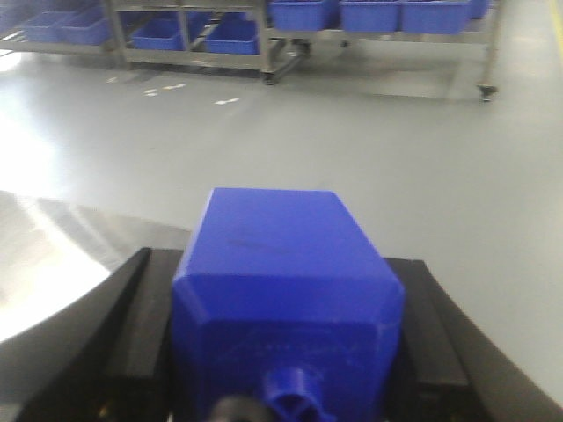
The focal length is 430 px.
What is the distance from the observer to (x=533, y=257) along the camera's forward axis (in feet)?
4.79

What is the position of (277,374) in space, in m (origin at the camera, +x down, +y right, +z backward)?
(0.034, 0.001, -0.080)

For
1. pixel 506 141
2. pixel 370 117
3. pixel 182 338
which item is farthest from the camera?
pixel 370 117

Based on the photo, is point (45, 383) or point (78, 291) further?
point (78, 291)

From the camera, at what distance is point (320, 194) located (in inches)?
5.28

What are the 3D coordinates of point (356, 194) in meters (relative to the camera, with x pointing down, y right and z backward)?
(0.016, 0.367, -1.873)

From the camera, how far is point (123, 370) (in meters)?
0.08

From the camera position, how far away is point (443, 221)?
1643 millimetres

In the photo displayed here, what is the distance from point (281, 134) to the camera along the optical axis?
92.08 inches

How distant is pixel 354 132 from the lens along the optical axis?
228.3cm

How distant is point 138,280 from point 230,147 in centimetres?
221.3

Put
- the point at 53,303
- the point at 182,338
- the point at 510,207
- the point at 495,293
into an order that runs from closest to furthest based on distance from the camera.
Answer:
1. the point at 182,338
2. the point at 53,303
3. the point at 495,293
4. the point at 510,207

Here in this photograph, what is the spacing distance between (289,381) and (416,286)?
0.04 metres

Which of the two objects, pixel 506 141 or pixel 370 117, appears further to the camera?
pixel 370 117

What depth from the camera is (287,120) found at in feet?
8.16

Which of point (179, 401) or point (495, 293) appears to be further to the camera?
point (495, 293)

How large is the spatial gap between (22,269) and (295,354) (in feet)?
1.62

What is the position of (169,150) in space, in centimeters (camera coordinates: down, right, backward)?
(-21.4, -54.2, -229.9)

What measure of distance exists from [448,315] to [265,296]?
41 mm

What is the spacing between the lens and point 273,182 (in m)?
2.00

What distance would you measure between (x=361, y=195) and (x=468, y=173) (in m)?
0.46

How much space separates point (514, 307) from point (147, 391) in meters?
1.49

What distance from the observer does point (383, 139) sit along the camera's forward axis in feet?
7.24
